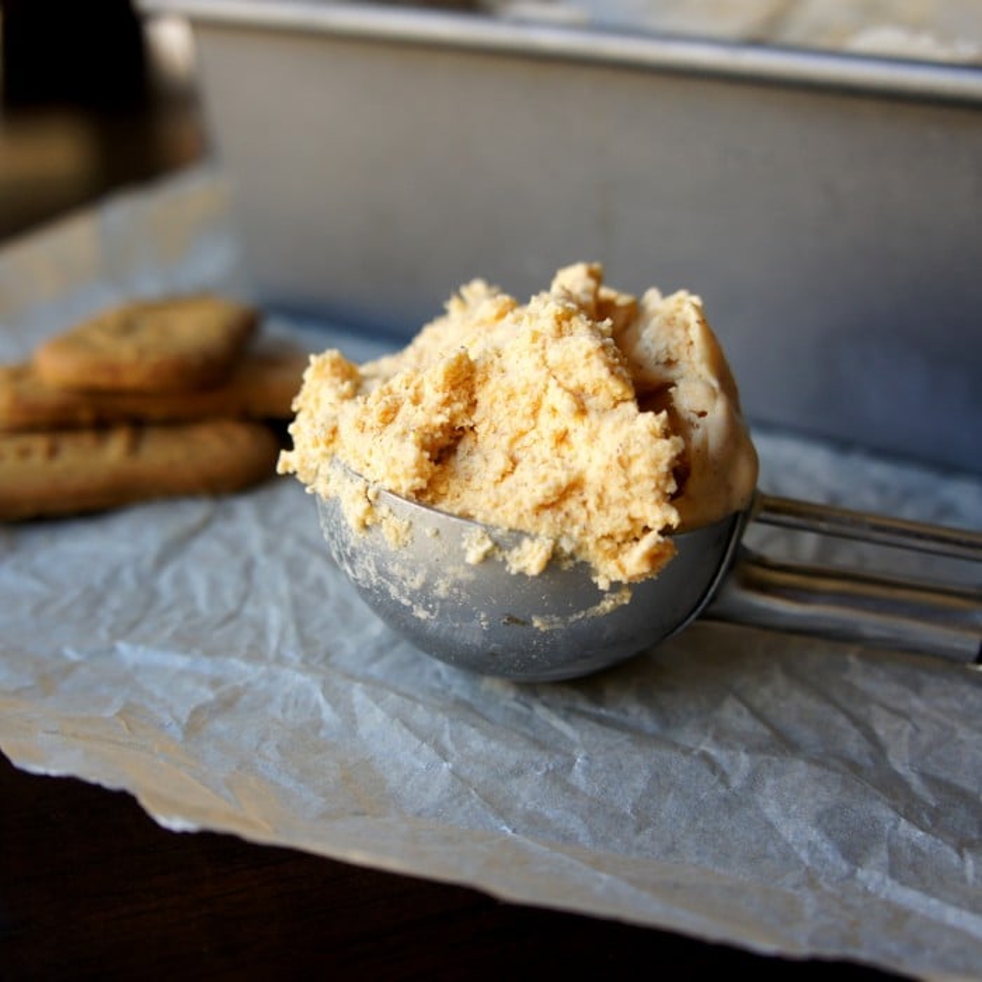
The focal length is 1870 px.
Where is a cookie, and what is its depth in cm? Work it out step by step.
Location: (149, 345)
Opposite edges: (37, 365), (256, 326)
Apparent size = sqrt((256 - 37)^2 + (365 - 326)^2) = 222 px
Actual size: about 4.2 cm
Distance = focal length * actual size / apparent size = 1870 * 4.2 / 222 = 35.4 cm
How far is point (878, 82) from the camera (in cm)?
31.5
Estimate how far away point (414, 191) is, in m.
0.385
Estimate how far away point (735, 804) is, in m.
0.268
